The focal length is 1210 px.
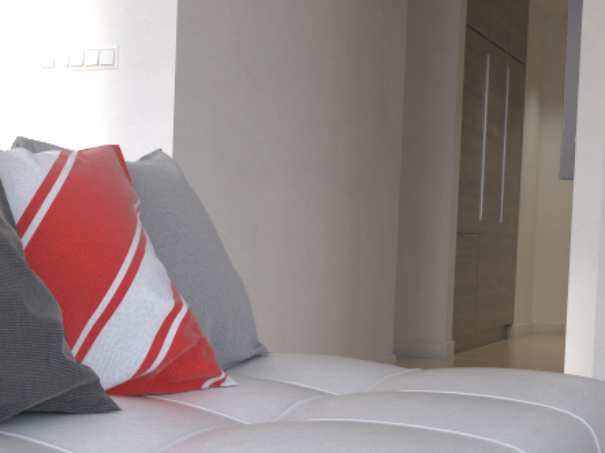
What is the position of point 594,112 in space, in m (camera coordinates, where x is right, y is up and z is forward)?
(0.95, 0.37, 4.14)

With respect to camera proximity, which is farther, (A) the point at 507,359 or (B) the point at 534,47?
(B) the point at 534,47

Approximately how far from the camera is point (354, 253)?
5724 millimetres

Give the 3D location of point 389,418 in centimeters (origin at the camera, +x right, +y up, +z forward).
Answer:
(12, -27, 173)

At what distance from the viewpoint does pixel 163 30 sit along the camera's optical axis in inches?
158

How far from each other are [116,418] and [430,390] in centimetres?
71

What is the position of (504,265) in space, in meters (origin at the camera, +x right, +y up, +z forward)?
(1.41, -0.28, 8.78)

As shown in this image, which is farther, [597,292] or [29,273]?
[597,292]

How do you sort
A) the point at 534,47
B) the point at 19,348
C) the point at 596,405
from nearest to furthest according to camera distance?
the point at 19,348 < the point at 596,405 < the point at 534,47

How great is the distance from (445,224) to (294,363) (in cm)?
510

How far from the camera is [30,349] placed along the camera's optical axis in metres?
1.48

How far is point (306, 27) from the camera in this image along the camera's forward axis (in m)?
5.06

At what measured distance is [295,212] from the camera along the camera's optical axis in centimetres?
502

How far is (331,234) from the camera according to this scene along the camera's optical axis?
542 cm

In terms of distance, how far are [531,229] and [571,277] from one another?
18.0 ft

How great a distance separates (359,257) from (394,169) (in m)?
0.65

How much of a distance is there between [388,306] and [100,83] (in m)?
2.60

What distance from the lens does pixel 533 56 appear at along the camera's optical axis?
30.8 ft

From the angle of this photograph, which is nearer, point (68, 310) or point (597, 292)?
point (68, 310)

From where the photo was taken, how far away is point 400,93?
632 centimetres

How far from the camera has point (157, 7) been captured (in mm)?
4010

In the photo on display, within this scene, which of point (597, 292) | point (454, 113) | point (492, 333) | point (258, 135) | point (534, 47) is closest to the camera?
point (597, 292)

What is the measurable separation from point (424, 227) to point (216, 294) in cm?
528
